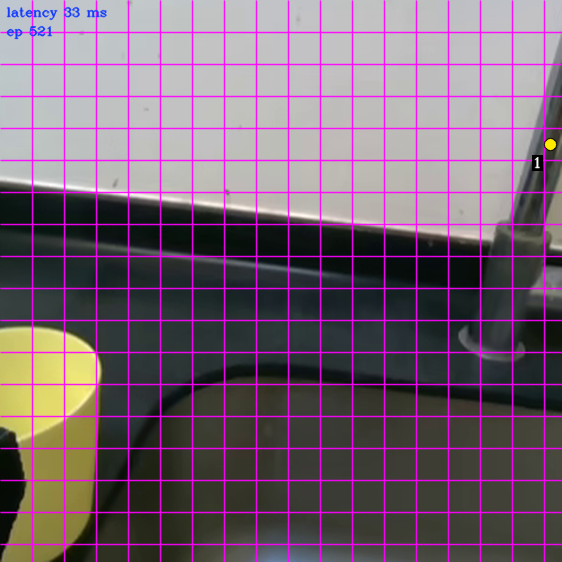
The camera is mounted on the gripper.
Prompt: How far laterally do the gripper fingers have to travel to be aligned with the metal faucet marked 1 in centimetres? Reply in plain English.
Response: Measured left/right from the fingertips, the metal faucet marked 1 sits 16.3cm right.

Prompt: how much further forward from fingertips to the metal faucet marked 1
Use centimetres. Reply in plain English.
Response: To be level with the metal faucet marked 1, the gripper must still advance 31.1cm.

